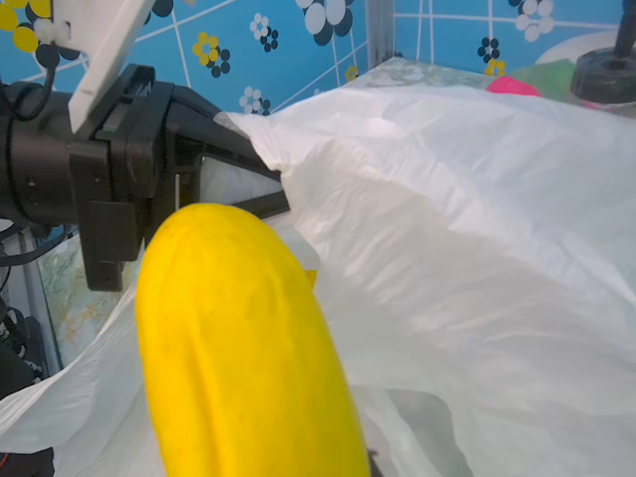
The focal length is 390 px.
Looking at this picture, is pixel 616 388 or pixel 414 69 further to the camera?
pixel 414 69

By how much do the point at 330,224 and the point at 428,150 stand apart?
0.139ft

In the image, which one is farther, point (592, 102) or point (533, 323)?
point (592, 102)

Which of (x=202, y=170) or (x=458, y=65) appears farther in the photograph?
(x=458, y=65)

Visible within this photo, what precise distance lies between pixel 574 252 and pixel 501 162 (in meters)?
0.044

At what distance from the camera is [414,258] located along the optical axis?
0.145 metres

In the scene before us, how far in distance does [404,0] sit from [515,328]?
76.6cm

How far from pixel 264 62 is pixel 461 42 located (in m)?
0.338

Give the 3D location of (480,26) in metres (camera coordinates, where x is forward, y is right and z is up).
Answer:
(0.681, 0.255, 0.318)

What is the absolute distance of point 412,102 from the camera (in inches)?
6.56

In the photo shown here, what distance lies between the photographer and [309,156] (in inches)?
5.87

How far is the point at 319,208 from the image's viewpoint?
156 mm

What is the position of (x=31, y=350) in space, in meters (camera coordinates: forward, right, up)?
(0.363, -0.299, -0.109)

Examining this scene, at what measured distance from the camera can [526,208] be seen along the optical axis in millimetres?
139

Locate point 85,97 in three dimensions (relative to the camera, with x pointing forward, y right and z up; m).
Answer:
(0.132, -0.085, 0.048)

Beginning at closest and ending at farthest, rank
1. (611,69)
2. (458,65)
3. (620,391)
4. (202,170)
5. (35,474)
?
(620,391), (202,170), (35,474), (611,69), (458,65)

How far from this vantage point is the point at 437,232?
0.448 ft

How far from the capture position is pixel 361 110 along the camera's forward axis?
16.4cm

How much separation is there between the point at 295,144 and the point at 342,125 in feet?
0.069

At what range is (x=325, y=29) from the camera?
29.14 inches

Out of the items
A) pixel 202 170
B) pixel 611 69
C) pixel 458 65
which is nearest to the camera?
pixel 202 170

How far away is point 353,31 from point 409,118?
2.311 ft

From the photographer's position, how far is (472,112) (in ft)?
0.546
